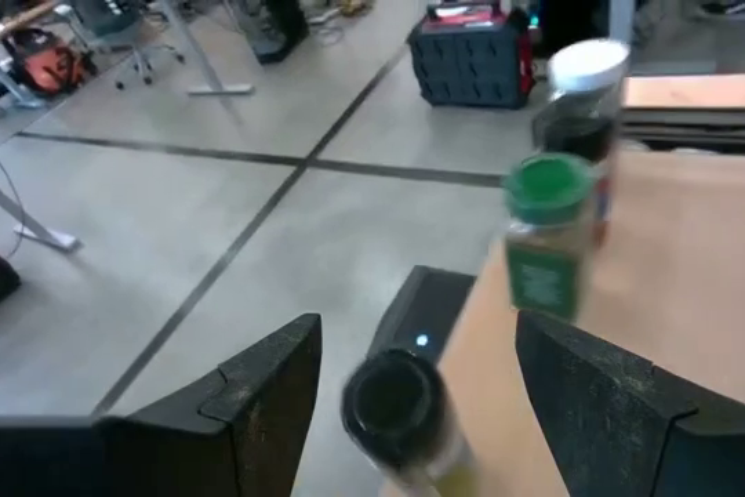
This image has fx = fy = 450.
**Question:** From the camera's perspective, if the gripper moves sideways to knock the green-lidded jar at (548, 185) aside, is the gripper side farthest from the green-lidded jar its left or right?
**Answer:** left

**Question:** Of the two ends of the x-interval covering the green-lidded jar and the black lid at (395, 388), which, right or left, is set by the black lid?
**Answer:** left

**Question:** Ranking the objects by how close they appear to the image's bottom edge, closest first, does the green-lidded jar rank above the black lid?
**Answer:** no

